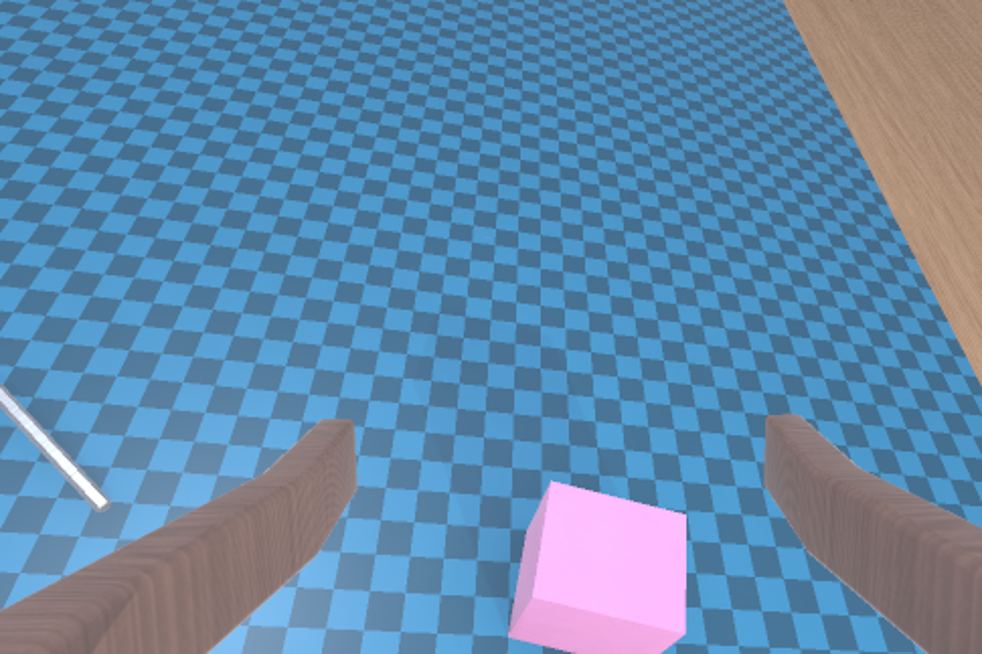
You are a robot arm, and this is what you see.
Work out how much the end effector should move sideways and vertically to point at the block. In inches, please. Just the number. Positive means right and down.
+0.6, +3.1
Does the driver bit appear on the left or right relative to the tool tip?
left
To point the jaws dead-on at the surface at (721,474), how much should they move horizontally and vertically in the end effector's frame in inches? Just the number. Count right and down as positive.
+3.2, +3.4
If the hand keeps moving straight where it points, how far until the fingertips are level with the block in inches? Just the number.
3.0
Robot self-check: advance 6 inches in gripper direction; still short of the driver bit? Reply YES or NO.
NO
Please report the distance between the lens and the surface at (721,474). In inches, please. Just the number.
13.2
